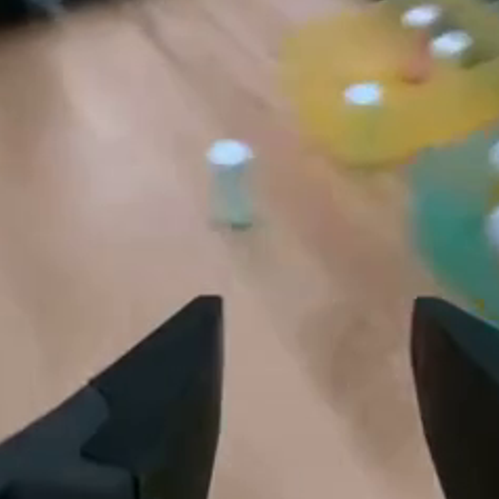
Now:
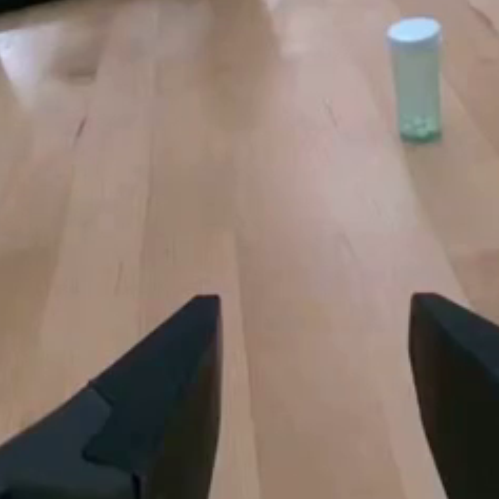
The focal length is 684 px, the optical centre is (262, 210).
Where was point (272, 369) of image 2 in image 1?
hidden
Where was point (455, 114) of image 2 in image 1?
[255, 199]
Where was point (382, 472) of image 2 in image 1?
[277, 496]
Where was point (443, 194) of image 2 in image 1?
[263, 274]
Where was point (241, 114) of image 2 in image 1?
[79, 210]
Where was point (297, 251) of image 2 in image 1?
hidden
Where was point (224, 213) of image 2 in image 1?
[99, 312]
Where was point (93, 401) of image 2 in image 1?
on the gripper
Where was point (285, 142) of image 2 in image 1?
[128, 237]
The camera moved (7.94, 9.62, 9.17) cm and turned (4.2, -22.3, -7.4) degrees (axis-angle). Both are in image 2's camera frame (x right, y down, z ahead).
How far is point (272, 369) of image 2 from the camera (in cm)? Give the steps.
Same point in image 1: hidden, so can't triangulate
Depth: about 27.3 cm
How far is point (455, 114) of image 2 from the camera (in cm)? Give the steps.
Same point in image 1: (255, 199)
Lens distortion: small
Without the rotation = (255, 199) rotated by (-4.2, 22.3, 7.4) degrees = (532, 268)
Parallax in y = 268 - 114 = 154 px
Pixels from centre = 268 - 210 = 58 px
Depth = (focal length * move down - pixels from centre * move ahead) / parallax = (684 * 9.62 - 58 * 9.17) / 154 = (6580.08 - 531.86) / 154 = 6048.22 / 154 = 39.3 cm
